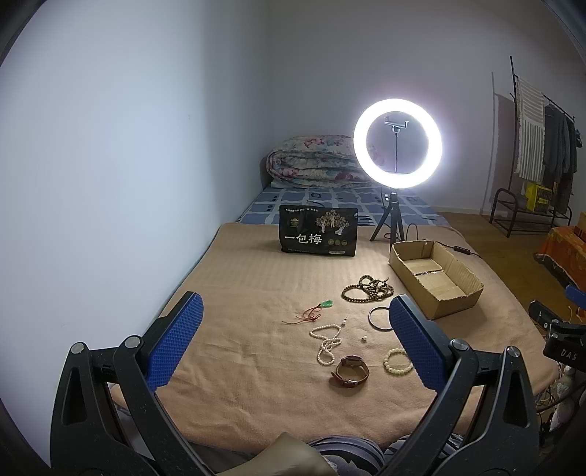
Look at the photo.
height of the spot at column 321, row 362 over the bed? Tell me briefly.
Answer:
Its height is 0.0cm.
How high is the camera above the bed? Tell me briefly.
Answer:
It's 37.0cm up.
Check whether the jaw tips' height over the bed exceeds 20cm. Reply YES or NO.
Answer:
YES
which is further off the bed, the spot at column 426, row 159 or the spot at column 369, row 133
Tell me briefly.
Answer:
It's the spot at column 369, row 133.
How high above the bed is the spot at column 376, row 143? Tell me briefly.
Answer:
Its height is 34.0cm.
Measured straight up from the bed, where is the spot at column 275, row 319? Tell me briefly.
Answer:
Its height is 0.0cm.
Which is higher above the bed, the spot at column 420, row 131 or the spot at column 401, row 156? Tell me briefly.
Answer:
It's the spot at column 420, row 131.
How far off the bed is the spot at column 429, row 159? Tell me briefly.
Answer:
It's 31.3cm up.
